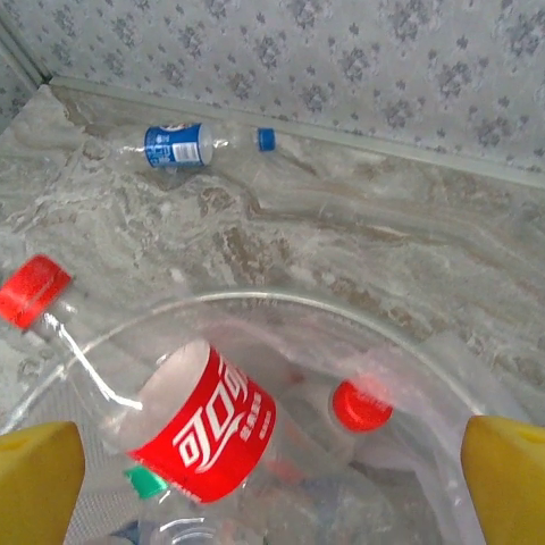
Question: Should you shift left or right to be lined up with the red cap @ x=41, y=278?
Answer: left

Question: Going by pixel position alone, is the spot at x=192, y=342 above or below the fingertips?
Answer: above

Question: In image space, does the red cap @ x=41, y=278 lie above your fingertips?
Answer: yes

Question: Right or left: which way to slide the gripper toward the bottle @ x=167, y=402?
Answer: left

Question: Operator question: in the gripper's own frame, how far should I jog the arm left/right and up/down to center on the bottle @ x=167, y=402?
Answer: 43 millimeters left, 56 millimeters down

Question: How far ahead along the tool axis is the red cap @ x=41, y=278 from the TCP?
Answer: around 90 millimeters

